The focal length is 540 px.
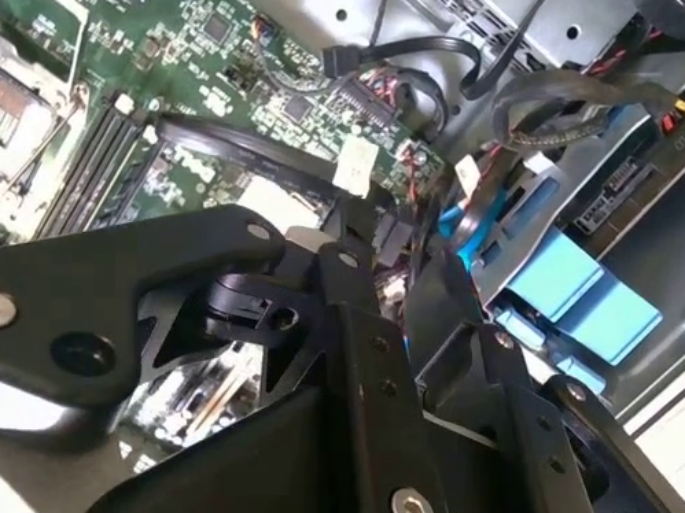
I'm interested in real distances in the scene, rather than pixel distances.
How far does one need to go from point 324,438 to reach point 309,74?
0.26 metres

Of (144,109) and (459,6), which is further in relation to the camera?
(144,109)

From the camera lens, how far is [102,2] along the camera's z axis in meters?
0.30

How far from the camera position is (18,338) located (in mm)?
65

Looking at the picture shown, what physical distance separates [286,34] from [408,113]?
0.256 ft

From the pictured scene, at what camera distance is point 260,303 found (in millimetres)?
106

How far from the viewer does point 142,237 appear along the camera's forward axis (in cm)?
9.1

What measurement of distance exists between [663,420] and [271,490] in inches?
15.63

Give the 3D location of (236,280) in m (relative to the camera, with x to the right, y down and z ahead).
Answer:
(-0.019, 0.004, 0.102)

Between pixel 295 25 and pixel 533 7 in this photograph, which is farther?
pixel 295 25

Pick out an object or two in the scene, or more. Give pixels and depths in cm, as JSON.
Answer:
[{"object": "disk", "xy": [612, 199], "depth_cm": 18.1}]

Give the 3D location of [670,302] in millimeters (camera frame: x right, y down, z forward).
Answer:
(134, 19, 213)

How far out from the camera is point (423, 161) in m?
0.31

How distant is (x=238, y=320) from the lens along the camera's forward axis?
10.6 centimetres

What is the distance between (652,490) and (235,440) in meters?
0.07

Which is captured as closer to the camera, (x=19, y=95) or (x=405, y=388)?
(x=405, y=388)

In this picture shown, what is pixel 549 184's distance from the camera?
21.4cm

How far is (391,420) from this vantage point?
0.07 m
